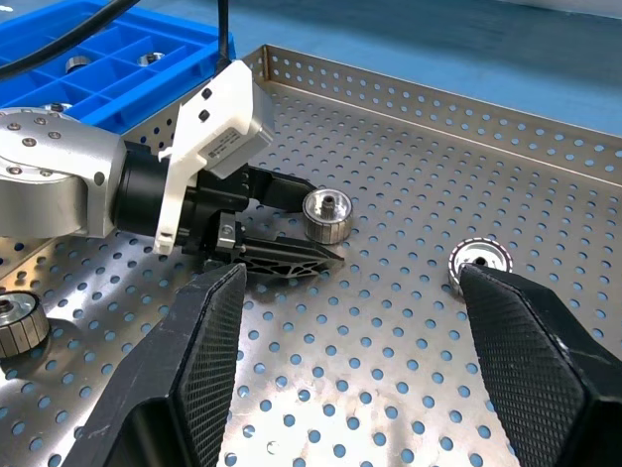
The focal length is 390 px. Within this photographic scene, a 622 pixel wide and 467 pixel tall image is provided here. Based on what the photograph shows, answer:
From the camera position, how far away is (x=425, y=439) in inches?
7.66

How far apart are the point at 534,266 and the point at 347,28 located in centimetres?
39.4

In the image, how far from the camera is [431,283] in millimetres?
256

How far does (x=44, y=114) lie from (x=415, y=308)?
0.748 feet

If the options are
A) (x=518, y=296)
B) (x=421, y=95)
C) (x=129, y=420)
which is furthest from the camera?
(x=421, y=95)

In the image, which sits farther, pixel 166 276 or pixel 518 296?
pixel 166 276

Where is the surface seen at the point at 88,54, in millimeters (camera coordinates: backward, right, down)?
(-403, -230, -187)

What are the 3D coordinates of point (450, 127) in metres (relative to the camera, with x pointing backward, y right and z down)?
(-0.361, 0.128, -0.097)

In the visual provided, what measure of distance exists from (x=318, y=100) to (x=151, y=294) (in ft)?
0.854

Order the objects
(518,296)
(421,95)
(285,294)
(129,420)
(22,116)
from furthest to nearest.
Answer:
(421,95) → (285,294) → (22,116) → (518,296) → (129,420)

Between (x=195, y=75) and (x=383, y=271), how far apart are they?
0.243 meters

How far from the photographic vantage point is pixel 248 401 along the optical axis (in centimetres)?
20.7

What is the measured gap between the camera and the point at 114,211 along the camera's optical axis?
0.209 metres

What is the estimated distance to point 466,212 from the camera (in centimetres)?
29.6

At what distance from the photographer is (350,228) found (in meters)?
0.283

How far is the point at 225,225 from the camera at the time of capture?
0.726 feet

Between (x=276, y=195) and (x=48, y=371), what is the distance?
0.573ft

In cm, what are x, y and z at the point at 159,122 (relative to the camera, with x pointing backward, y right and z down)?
(-33.0, -12.8, -9.4)

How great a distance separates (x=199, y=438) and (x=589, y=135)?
367 millimetres

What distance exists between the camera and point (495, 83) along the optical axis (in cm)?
41.3

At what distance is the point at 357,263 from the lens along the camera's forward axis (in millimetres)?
267

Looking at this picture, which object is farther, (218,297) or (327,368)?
(327,368)
